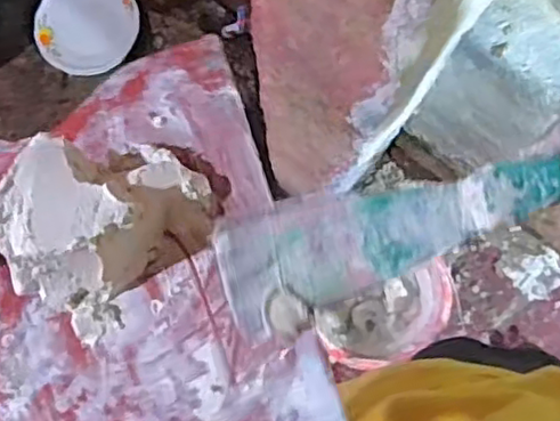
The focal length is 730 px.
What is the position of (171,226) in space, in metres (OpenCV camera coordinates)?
(-0.047, 0.007, 0.322)

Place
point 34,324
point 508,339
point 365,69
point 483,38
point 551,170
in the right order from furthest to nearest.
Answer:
1. point 508,339
2. point 483,38
3. point 365,69
4. point 34,324
5. point 551,170

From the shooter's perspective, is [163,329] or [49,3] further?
[49,3]

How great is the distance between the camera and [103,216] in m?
0.287

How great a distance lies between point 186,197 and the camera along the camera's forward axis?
31.4 cm

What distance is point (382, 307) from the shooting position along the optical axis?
1.330 m

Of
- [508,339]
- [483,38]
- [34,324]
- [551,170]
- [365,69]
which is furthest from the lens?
[508,339]

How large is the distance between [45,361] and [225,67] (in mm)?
159

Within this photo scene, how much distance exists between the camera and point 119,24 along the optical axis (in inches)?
57.60

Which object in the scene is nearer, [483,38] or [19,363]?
[19,363]

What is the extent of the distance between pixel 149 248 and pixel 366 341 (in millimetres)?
1068

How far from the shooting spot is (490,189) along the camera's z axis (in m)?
0.286

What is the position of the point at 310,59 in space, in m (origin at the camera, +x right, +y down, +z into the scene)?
(0.025, -0.124, 0.595)

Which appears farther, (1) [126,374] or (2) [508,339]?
(2) [508,339]

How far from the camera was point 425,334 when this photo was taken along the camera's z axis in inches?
50.49

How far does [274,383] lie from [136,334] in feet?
0.199

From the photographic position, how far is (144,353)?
293mm

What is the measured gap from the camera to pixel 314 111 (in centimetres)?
72.2

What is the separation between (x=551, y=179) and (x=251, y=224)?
0.119m

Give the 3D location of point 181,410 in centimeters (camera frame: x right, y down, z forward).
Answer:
(-3.7, 7.4, 28.1)

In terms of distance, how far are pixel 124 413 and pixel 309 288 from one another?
0.084 m

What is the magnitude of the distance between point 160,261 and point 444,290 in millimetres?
995

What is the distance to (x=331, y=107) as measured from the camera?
67.3 cm
